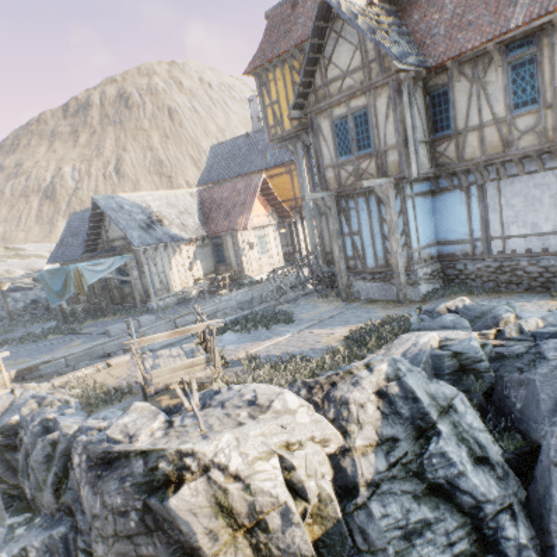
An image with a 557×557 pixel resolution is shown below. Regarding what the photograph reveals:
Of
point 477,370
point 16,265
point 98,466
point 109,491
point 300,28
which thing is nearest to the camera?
point 109,491

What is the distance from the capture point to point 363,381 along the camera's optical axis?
8.04 m

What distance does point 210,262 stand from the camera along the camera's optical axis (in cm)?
2803

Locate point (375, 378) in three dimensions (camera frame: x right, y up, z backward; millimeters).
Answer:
(1807, -1874, -8132)

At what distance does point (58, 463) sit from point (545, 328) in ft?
34.3

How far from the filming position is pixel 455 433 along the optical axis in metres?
7.79

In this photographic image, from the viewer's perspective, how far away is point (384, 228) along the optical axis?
611 inches

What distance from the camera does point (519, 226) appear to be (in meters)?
13.5

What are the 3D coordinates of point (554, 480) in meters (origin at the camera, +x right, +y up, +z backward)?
(4.54, -3.33, -7.02)

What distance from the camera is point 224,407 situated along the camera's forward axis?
25.2 feet

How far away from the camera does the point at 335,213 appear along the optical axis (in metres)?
16.6

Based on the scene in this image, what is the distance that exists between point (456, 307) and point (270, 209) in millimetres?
19373

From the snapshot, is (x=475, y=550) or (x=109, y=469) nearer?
(x=475, y=550)

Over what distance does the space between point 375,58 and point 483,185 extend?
514 cm

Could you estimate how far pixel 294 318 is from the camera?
15730mm

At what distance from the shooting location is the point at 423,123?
1432 centimetres

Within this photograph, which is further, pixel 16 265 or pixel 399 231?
pixel 16 265

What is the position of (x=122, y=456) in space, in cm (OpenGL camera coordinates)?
(-260, -300, -733)

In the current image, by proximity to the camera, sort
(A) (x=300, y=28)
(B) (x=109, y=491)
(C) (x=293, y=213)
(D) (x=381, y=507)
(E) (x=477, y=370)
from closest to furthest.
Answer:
(D) (x=381, y=507), (B) (x=109, y=491), (E) (x=477, y=370), (A) (x=300, y=28), (C) (x=293, y=213)

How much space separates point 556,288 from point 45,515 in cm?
1404

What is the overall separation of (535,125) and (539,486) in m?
9.41

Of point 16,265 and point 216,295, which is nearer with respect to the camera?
point 216,295

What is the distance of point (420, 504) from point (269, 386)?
309 centimetres
